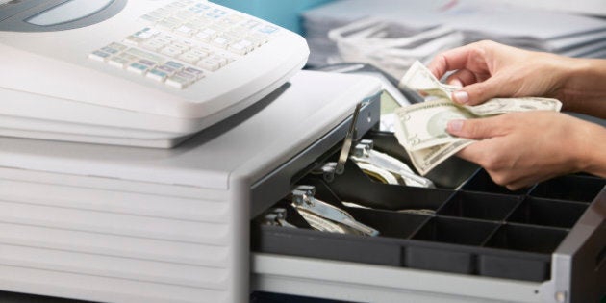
A string stretched from the dollar bill at (x=441, y=112) to the coin compartment at (x=479, y=206) would measure 0.1 m.
